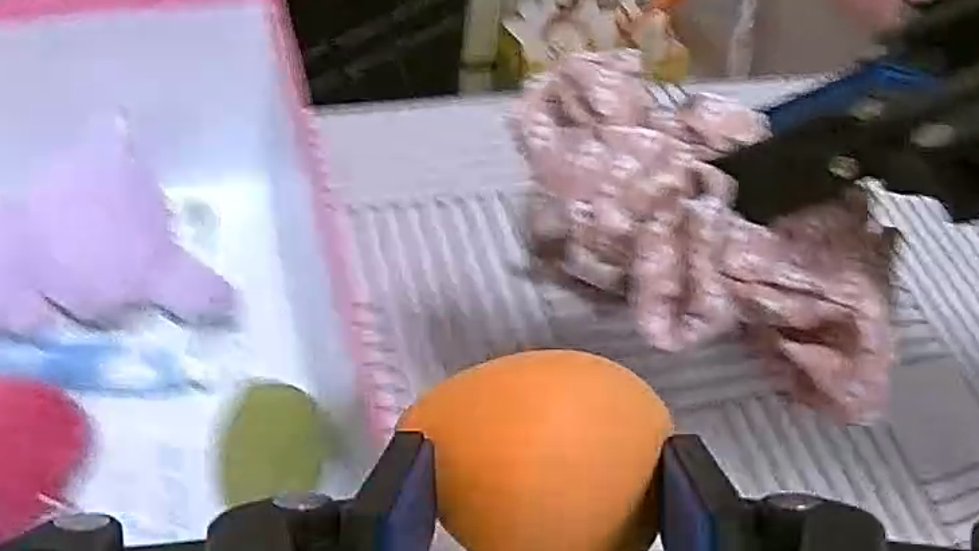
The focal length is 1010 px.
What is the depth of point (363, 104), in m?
1.118
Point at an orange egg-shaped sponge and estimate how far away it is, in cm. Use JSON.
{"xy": [541, 464], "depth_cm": 15.2}
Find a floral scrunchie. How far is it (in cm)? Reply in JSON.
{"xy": [700, 242], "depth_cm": 21.7}
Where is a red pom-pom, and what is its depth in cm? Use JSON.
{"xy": [2, 457], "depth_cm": 29.7}
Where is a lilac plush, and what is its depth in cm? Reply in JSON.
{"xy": [69, 235], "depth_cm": 35.0}
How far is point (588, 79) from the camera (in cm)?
23.9
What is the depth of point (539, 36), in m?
1.402
